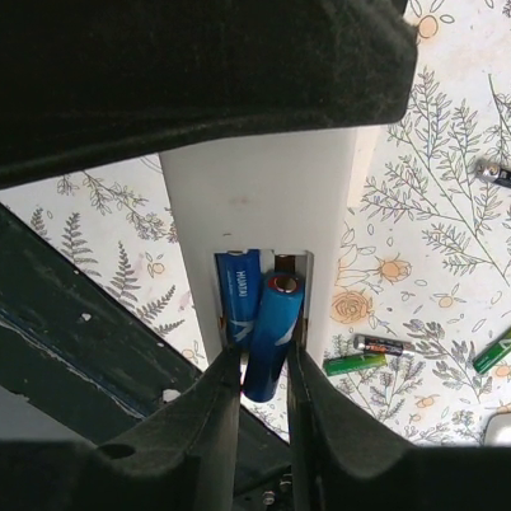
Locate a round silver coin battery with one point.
Not in the image
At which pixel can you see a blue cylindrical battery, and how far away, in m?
(276,313), 0.122 meters
